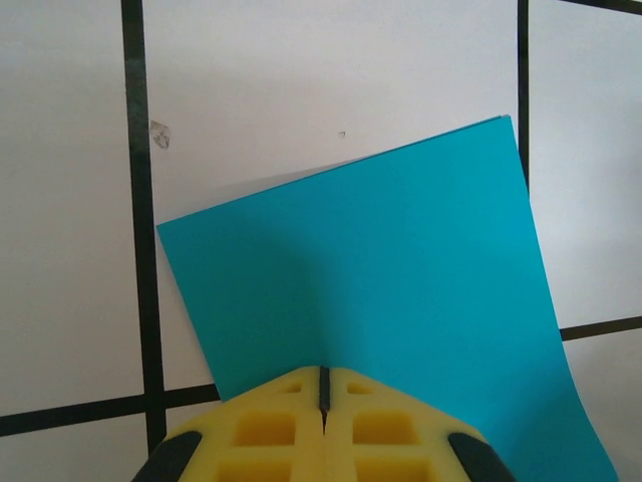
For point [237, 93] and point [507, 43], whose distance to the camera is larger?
point [507, 43]
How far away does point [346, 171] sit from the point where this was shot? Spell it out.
ninety-four millimetres
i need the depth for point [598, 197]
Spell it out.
one hundred twenty-two millimetres
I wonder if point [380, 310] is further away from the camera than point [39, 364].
yes
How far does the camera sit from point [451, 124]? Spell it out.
one hundred four millimetres
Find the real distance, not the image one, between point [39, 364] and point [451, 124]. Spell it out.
one hundred nine millimetres
